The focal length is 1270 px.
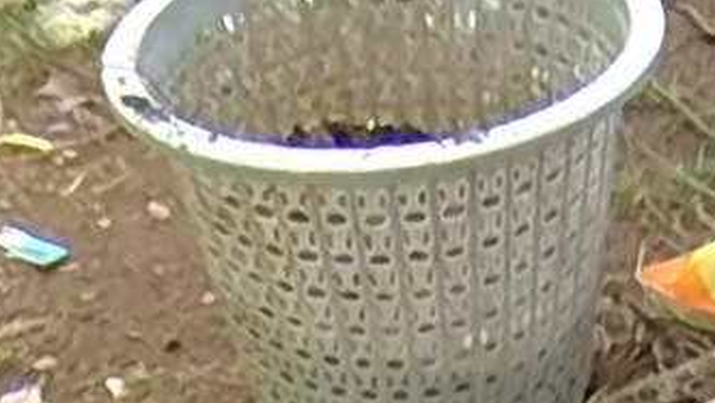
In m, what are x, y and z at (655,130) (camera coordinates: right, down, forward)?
(0.259, -0.062, 1.088)

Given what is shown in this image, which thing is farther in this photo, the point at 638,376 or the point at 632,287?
the point at 632,287

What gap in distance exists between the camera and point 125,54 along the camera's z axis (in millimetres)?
701

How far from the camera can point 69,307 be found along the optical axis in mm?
993

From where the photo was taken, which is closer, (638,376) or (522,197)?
(522,197)

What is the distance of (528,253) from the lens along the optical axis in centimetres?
66.2

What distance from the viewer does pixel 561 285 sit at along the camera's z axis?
693 mm

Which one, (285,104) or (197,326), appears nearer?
(285,104)

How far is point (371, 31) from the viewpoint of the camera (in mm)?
844

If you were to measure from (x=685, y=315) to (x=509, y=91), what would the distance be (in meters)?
0.201

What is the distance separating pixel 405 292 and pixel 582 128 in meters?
0.123

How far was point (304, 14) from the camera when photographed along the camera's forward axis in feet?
2.725

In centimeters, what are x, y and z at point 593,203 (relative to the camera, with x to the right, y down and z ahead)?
(12.8, 0.1, 68.4)

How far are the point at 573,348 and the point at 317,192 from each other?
22.4 centimetres

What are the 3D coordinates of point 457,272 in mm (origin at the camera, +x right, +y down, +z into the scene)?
(51, 36, 649)

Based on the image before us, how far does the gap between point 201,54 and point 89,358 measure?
0.274 meters

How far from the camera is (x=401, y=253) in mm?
635

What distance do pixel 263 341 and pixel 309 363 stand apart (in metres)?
0.029

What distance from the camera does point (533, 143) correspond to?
0.610m

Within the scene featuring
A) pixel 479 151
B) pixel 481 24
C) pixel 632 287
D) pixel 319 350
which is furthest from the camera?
pixel 632 287

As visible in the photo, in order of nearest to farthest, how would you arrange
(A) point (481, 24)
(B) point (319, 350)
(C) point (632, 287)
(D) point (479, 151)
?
(D) point (479, 151), (B) point (319, 350), (A) point (481, 24), (C) point (632, 287)

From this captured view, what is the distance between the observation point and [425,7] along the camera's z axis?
835 millimetres

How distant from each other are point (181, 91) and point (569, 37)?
0.235 metres
